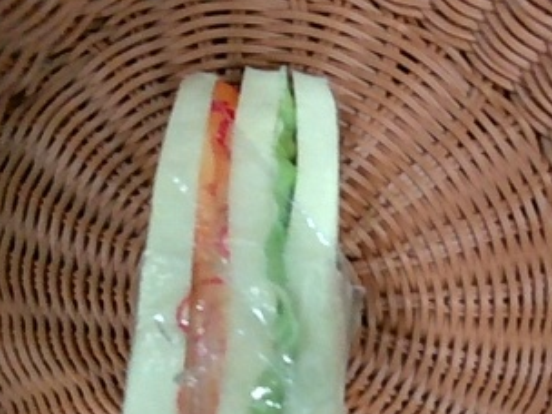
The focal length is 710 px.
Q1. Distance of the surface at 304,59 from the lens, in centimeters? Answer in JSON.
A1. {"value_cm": 22.9}

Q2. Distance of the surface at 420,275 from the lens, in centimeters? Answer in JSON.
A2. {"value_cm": 23.1}

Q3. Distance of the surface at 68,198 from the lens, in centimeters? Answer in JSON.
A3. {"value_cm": 25.0}

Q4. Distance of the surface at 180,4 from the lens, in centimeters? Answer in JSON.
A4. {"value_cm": 23.7}

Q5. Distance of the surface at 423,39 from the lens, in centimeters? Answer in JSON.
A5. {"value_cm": 22.6}

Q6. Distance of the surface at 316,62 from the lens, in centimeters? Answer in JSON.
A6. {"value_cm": 22.8}

